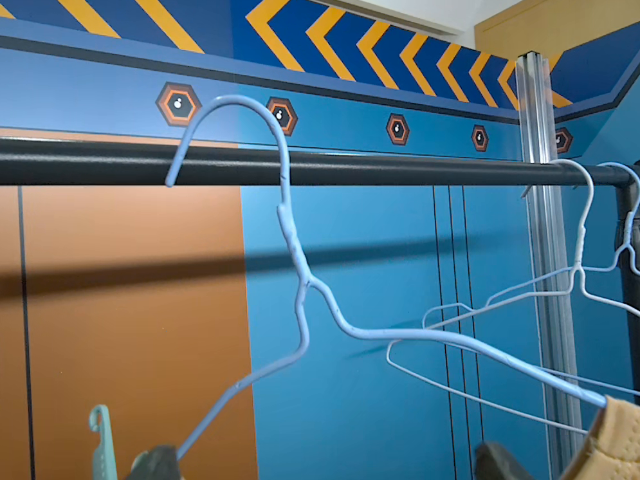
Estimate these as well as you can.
Along the camera's viewing axis, point x=201, y=71 is 46.2 cm out.
The depth of point x=371, y=255 is 59.1 cm.
From point x=71, y=434 to point x=371, y=255 it is 37.8 cm.
Measured in 3D, the distance from point x=54, y=421 to point x=85, y=194 is 18.6 cm.
Of point x=253, y=192 and point x=54, y=421, the camera is farther from point x=253, y=192.
Of point x=71, y=434 and point x=519, y=470, the one with the larger depth is point x=71, y=434.
